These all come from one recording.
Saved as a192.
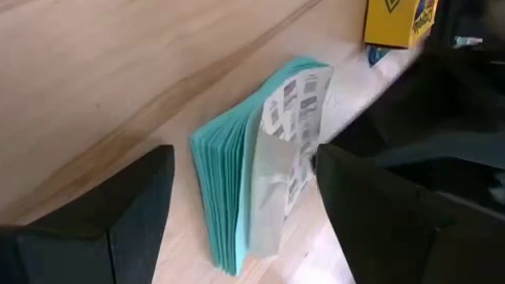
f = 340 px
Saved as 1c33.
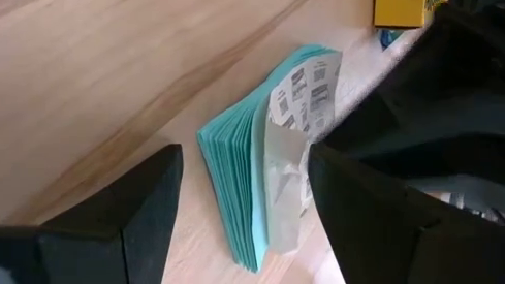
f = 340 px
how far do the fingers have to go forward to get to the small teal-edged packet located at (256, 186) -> 0.8 cm
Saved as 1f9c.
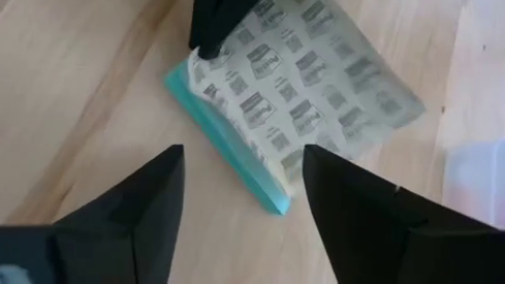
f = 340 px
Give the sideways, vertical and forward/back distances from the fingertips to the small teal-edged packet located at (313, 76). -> 3.2 cm right / 1.6 cm up / 3.9 cm forward
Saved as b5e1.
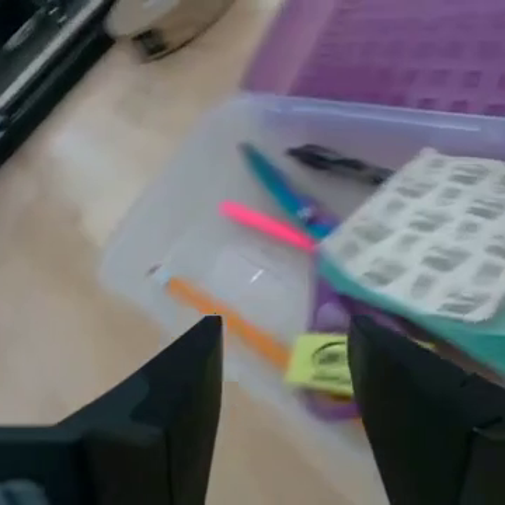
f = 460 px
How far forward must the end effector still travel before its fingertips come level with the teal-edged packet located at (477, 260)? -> 4.2 cm
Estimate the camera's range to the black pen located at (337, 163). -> 23.0 cm
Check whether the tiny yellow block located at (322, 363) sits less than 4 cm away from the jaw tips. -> No
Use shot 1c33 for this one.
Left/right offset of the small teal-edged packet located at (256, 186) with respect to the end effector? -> 0.6 cm right
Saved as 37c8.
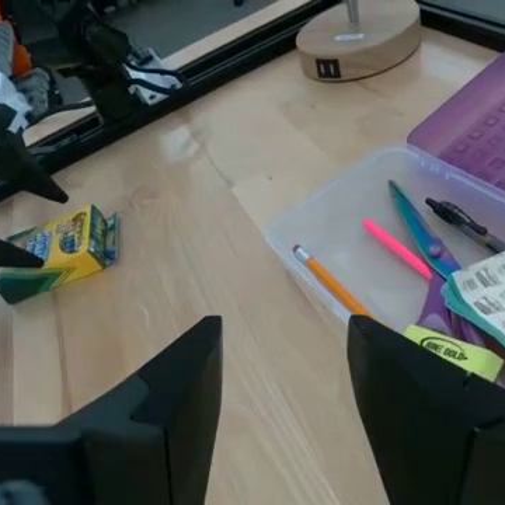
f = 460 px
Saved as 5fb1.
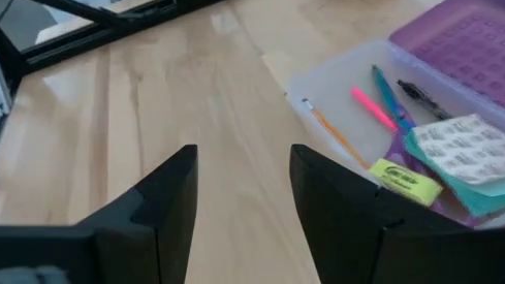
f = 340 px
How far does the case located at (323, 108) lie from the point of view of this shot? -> 37.5 cm
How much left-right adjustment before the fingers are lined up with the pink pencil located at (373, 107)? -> 15.9 cm right
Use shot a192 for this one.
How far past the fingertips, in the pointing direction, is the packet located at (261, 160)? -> 1.6 cm
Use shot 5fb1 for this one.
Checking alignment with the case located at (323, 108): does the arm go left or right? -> Right
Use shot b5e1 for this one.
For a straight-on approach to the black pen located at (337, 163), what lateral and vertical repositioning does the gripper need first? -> 3.8 cm right / 1.8 cm up
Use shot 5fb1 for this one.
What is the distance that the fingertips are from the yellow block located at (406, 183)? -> 21.5 cm
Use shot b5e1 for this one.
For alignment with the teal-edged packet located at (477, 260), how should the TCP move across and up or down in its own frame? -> 6.7 cm right / 0.2 cm up
